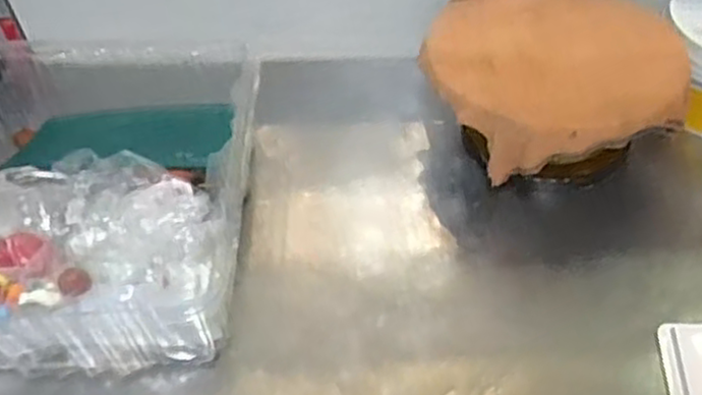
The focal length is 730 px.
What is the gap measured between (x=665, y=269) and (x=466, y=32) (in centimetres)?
34.4

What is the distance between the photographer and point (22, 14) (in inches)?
39.58

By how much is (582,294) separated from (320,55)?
0.495 meters

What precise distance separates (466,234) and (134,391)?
352 mm

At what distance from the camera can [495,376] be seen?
65.3 centimetres

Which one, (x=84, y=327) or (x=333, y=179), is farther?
(x=333, y=179)

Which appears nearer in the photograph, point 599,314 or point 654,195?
point 599,314

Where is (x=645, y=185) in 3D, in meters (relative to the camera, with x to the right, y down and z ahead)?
(0.371, -0.016, 0.866)

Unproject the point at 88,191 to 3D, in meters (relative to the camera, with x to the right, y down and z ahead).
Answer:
(-0.236, -0.003, 0.734)

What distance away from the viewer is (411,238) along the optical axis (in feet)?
2.532

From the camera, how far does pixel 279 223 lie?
0.814 metres

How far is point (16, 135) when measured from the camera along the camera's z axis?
891 mm

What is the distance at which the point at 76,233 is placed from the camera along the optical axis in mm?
716

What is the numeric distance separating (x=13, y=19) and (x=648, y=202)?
82.2 centimetres

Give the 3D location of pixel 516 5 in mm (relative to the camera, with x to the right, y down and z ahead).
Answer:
(199, -228, 855)

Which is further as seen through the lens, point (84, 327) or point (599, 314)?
point (599, 314)

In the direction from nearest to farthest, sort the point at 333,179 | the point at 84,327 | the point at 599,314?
1. the point at 84,327
2. the point at 599,314
3. the point at 333,179

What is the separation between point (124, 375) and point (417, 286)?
0.277 m

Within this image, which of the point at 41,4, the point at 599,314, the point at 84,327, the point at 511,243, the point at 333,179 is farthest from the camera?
the point at 41,4

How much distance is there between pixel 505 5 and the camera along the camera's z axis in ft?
2.798

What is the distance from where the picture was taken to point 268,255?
78.2 centimetres

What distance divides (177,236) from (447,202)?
11.31 inches

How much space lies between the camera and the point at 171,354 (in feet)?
2.239
